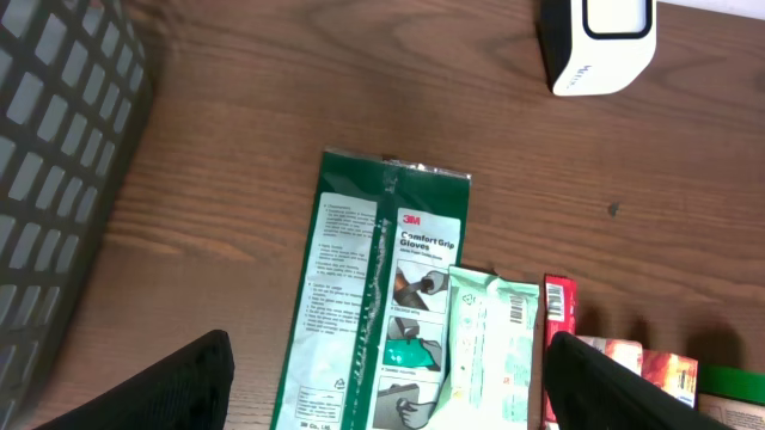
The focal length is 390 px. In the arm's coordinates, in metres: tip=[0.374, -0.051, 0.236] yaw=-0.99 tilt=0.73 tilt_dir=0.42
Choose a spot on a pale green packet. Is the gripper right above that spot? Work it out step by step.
Pale green packet: at (484, 393)
Spot straight below the gripper: (342, 329)
Error right in the image: about 0.113 m
Error up in the image: about -0.048 m
Image right, in the arm's axes = (cos(yaw), sin(yaw)) = (cos(-0.99), sin(-0.99)) = (0.549, -0.836)
Image up, in the arm's axes = (-sin(yaw), cos(yaw)) = (0.836, 0.549)
Move = error right * image right + error up * image up = 0.113 * (0.549, -0.836) + (-0.048) * (0.836, 0.549) = (0.022, -0.121) m
Target = tip + move = (0.374, -0.051) + (0.022, -0.121) = (0.396, -0.172) m
Distance to move = sqrt(0.022^2 + (-0.121)^2) = 0.123 m
Lined up (within 0.02 m)? 0.123 >= 0.02, so no
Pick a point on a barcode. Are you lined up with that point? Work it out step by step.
Barcode: at (556, 305)
Spot straight below the gripper: (342, 329)
Error right in the image: about 0.191 m
Error up in the image: about 0.022 m
Image right, in the arm's axes = (cos(yaw), sin(yaw)) = (cos(-0.99), sin(-0.99)) = (0.549, -0.836)
Image up, in the arm's axes = (-sin(yaw), cos(yaw)) = (0.836, 0.549)
Move = error right * image right + error up * image up = 0.191 * (0.549, -0.836) + 0.022 * (0.836, 0.549) = (0.123, -0.148) m
Target = tip + move = (0.374, -0.051) + (0.123, -0.148) = (0.497, -0.199) m
Distance to move = sqrt(0.123^2 + (-0.148)^2) = 0.192 m
Lined up (within 0.02 m)? 0.192 >= 0.02, so no
